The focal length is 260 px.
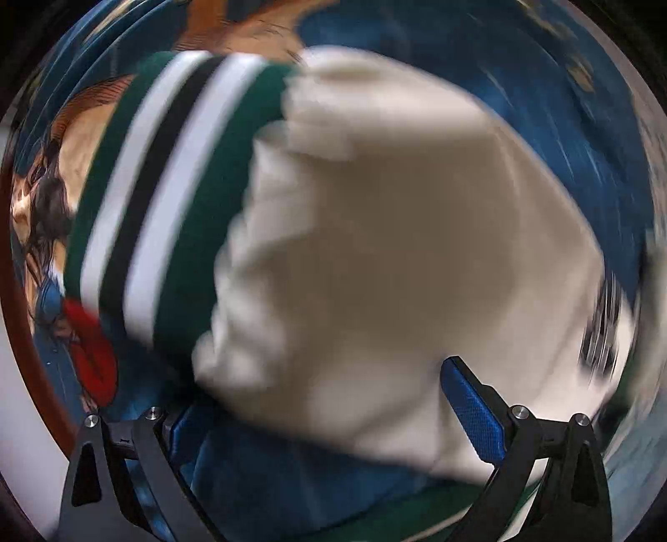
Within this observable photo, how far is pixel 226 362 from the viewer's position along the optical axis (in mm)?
86

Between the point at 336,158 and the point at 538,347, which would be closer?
the point at 336,158

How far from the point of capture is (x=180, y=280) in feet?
0.27

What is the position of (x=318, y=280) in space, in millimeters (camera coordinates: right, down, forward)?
(-6, 0, 90)

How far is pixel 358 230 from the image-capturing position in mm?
91

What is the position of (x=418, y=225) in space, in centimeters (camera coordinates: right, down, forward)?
(3.4, -2.3, 9.8)

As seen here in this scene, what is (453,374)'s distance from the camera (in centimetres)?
10.1

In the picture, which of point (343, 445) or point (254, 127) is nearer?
point (254, 127)

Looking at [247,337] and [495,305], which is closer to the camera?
[247,337]

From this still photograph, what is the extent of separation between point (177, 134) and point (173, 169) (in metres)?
0.02

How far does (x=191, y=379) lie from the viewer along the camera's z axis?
0.09 metres

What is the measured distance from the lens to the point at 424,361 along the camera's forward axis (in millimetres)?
110

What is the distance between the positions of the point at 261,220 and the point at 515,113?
0.556 ft

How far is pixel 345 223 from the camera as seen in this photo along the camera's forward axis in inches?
3.53

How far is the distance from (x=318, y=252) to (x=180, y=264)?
0.05 meters

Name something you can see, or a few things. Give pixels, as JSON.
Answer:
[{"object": "patterned blue bedding", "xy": [562, 84]}]

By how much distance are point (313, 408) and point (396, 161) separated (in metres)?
0.11

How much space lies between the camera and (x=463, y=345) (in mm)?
116
